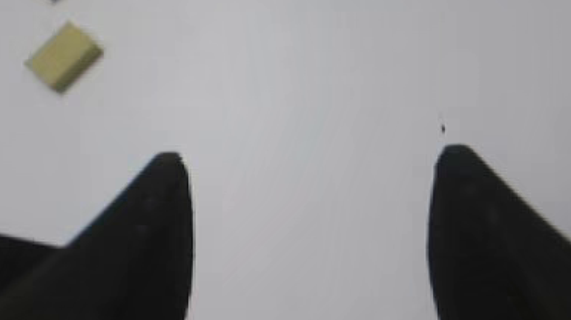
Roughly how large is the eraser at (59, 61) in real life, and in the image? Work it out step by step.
True size ~ 3.0 cm
Opposite edges: (41, 80), (86, 35)
Size in the image = sqrt((86 - 41)**2 + (80 - 35)**2) = 64 px
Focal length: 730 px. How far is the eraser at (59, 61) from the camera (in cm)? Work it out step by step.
Depth = focal length * true size / size in the image = 730 * 3.0 / 64 = 34.2 cm
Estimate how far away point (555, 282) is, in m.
0.080
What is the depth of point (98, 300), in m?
0.077
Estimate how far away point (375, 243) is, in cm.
33.2
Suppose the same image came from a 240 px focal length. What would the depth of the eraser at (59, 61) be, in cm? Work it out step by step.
Depth = focal length * true size / size in the image = 240 * 3.0 / 64 = 11.2 cm
